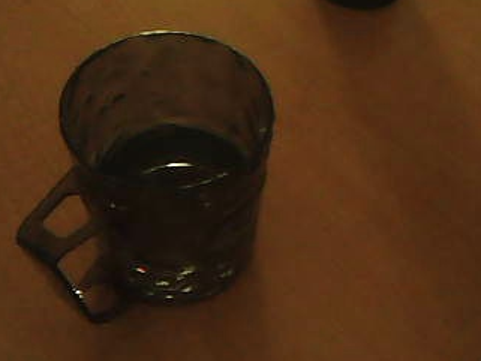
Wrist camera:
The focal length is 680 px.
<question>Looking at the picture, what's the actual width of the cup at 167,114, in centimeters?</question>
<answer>7.7 cm</answer>
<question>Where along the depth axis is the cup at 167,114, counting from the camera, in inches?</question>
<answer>12.0 in</answer>
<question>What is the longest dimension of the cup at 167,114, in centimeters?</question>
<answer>12.9 cm</answer>
